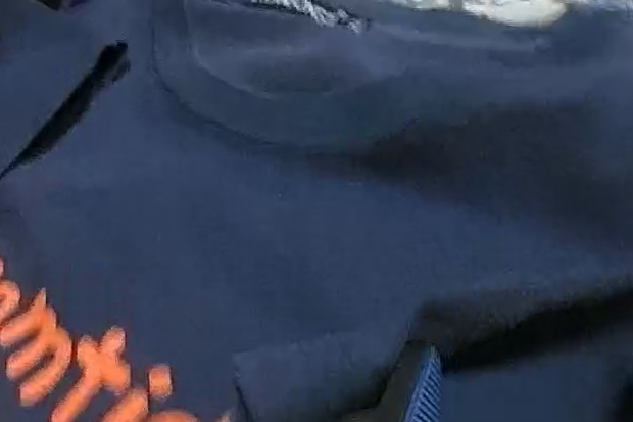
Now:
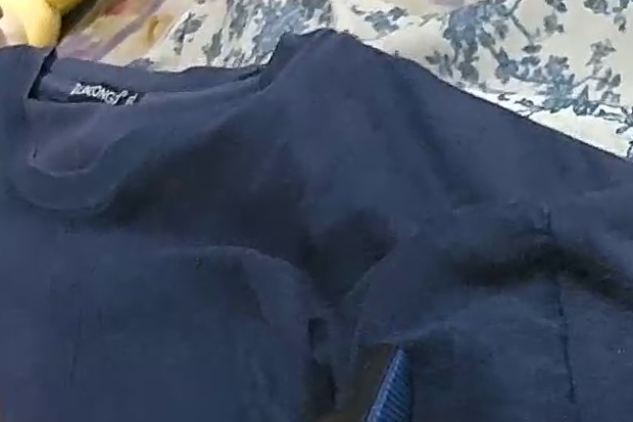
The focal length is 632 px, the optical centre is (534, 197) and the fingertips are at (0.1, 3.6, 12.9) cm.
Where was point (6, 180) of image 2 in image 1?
[159, 84]
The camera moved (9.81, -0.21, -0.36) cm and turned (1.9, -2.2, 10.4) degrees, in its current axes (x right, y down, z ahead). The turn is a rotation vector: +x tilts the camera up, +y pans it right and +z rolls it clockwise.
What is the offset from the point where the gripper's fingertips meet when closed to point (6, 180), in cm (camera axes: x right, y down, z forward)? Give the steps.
Match in image 1: (159, 84)
Lens distortion: too large to triangulate
Estimated depth ≈ 19.7 cm
Right of the camera ≈ -22.3 cm
Down from the camera ≈ -0.7 cm
Offset = (right, down, depth) - fingertips = (-22.3, -0.7, 19.7) - (0.1, 3.6, 12.9) = (-22.4, -4.3, 6.8) cm
Between the fingers? no
